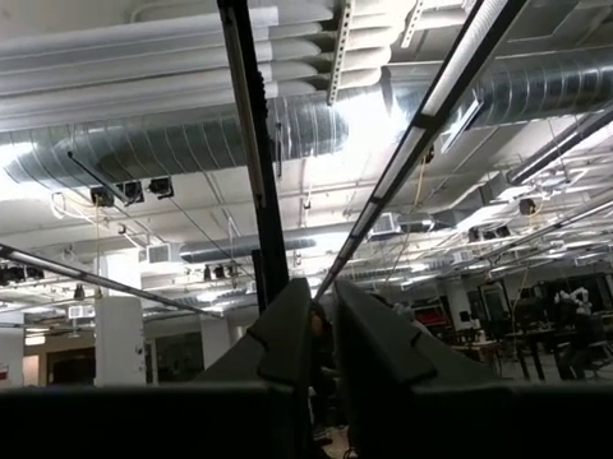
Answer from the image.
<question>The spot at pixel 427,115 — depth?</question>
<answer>199.1 centimetres</answer>
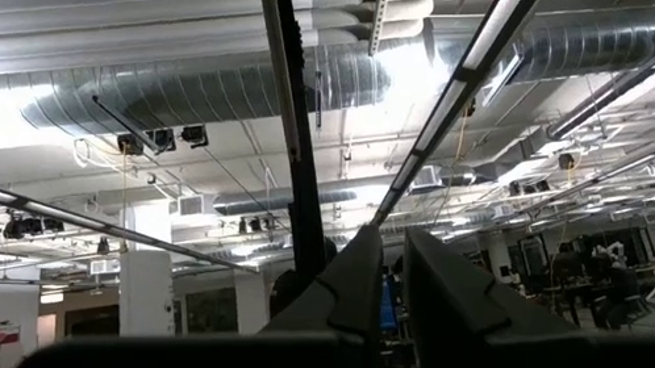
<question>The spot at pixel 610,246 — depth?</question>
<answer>555.6 centimetres</answer>
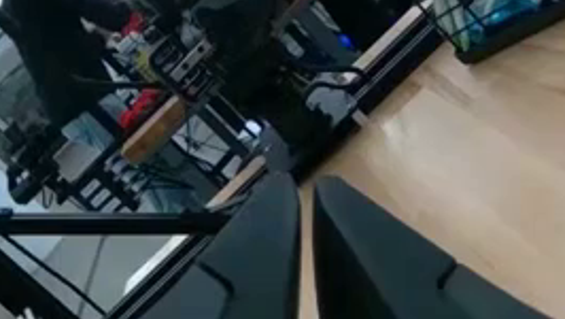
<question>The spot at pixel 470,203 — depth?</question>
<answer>49.6 centimetres</answer>
